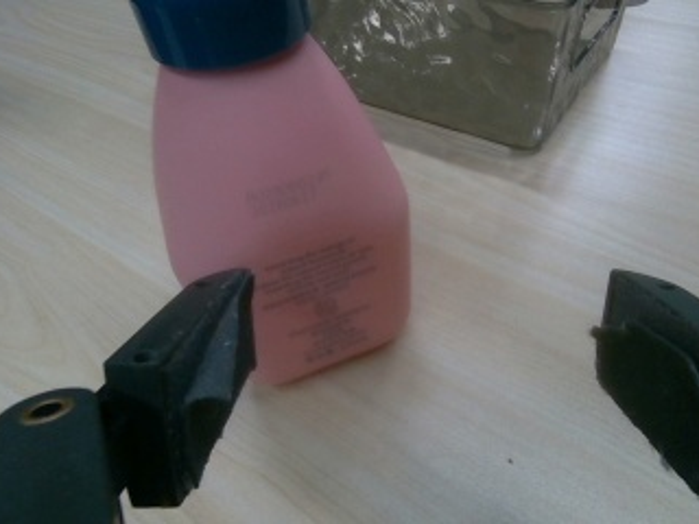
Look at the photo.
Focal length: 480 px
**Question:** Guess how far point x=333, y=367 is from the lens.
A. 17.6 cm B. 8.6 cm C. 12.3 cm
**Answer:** A

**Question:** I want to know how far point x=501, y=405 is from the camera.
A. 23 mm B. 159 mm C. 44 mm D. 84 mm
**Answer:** B

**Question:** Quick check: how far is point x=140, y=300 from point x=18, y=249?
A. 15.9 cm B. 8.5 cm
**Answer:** B

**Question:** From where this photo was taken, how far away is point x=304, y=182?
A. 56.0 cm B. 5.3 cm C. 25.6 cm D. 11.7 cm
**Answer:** D

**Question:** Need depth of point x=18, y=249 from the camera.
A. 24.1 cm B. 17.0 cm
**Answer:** A

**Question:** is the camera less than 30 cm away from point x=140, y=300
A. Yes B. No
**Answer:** A

